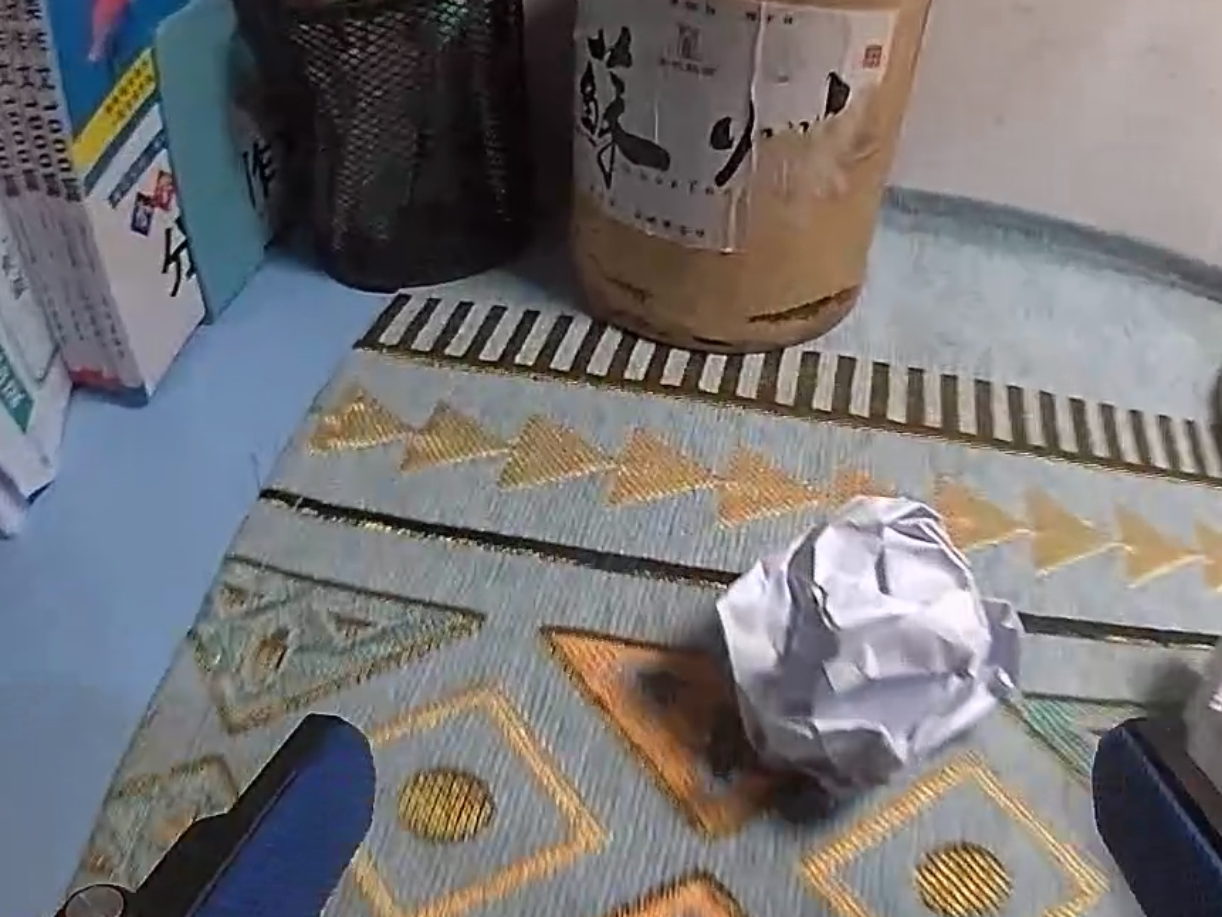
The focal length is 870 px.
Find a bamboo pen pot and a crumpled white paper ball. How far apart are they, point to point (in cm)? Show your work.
Bamboo pen pot: pixel (738, 122), depth ≈ 20.0 cm
Crumpled white paper ball: pixel (865, 645), depth ≈ 13.8 cm
Offset in the image plane ≈ 11.4 cm
Depth offset = 20.0 - 13.8 = 6.2 cm
Total distance = √(offset in the image plane² + depth offset²) = √(11.4² + 6.2²) = 13.0 cm
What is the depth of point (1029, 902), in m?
0.149
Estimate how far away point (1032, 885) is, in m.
0.151
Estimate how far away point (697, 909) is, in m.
0.144
